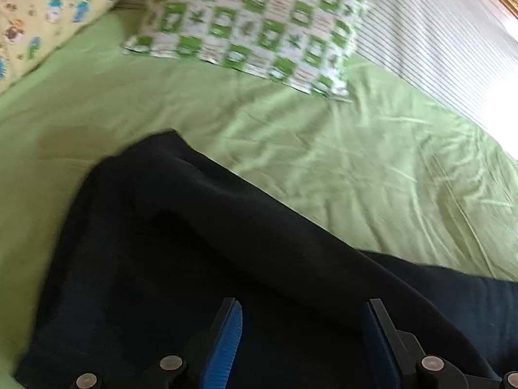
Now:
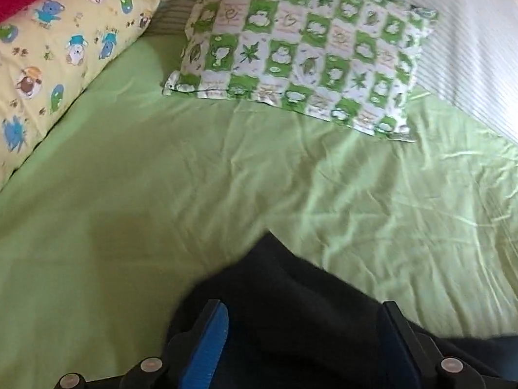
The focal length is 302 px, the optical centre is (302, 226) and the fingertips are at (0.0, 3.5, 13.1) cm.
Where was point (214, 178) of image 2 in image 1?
[147, 108]
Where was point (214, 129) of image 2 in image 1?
[157, 77]
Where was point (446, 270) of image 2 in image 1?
[368, 204]
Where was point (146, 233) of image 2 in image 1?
[80, 140]
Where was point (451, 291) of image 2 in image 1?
[372, 222]
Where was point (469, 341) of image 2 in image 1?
[390, 259]
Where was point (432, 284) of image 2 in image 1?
[350, 212]
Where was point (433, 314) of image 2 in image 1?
[347, 238]
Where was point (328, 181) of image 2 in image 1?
[252, 118]
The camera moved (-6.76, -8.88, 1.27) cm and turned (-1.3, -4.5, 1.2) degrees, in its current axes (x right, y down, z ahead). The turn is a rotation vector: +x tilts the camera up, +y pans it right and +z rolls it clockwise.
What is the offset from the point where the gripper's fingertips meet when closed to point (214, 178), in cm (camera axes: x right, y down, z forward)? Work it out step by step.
Same point in image 1: (147, 108)
Lens distortion: too large to triangulate
Depth ≈ 28.5 cm
Right of the camera ≈ -8.7 cm
Down from the camera ≈ -4.7 cm
Offset = (right, down, depth) - fingertips = (-8.7, -4.7, 28.5) - (0.0, 3.5, 13.1) = (-8.7, -8.2, 15.4) cm
If I closed now, would that point be between the fingertips? no
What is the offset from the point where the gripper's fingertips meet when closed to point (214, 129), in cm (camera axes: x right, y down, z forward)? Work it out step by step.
Same point in image 1: (157, 77)
Lens distortion: too large to triangulate
Depth ≈ 32.7 cm
Right of the camera ≈ -10.2 cm
Down from the camera ≈ -11.3 cm
Offset = (right, down, depth) - fingertips = (-10.2, -11.3, 32.7) - (0.0, 3.5, 13.1) = (-10.2, -14.8, 19.6) cm
If I closed now, would that point be between the fingertips? no
